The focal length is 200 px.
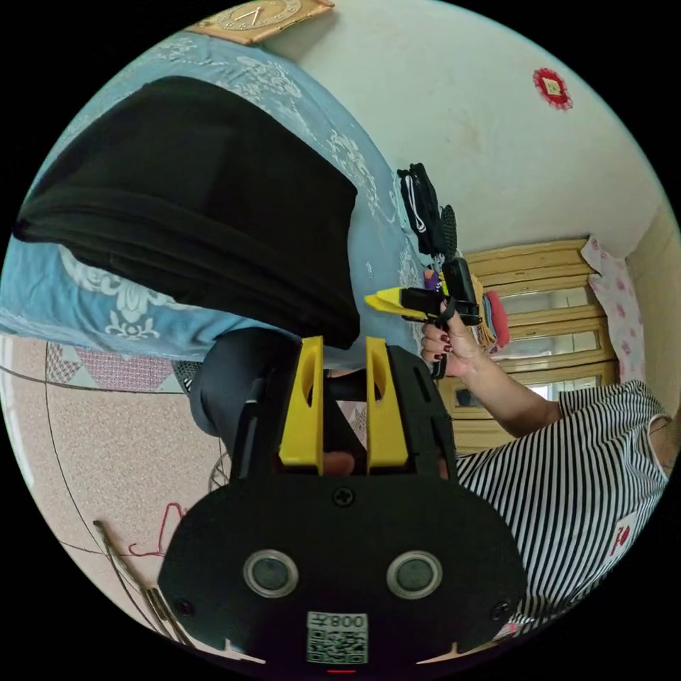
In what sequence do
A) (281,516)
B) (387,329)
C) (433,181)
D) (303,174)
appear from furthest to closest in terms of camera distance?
1. (433,181)
2. (387,329)
3. (303,174)
4. (281,516)

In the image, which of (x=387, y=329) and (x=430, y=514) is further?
(x=387, y=329)

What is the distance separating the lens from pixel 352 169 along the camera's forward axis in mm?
512

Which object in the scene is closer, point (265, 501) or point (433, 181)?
point (265, 501)

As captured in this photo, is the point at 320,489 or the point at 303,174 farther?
the point at 303,174

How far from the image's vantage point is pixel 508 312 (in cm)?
156.2

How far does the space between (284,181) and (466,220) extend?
1.823 m

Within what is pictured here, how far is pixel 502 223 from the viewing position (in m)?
1.244

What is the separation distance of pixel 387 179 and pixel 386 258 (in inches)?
25.49

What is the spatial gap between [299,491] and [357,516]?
0.018 m

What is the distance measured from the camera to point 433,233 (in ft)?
2.919

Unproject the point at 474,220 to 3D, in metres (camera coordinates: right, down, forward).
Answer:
(1.160, -1.109, 1.308)

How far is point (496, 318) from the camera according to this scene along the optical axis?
49.95 inches

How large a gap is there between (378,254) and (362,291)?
200mm

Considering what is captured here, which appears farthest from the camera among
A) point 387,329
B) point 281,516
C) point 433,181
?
point 433,181

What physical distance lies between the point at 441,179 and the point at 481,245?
1.019 m

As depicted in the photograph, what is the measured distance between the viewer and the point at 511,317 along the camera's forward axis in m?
1.545

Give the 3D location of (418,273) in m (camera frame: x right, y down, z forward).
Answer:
(0.403, -0.396, 0.981)

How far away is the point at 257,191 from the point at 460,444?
253.6 cm

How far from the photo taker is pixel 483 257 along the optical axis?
1677 millimetres

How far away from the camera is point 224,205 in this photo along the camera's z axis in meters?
0.163

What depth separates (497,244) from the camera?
60.89 inches

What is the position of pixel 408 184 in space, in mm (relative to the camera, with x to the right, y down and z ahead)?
(358, -895, 839)
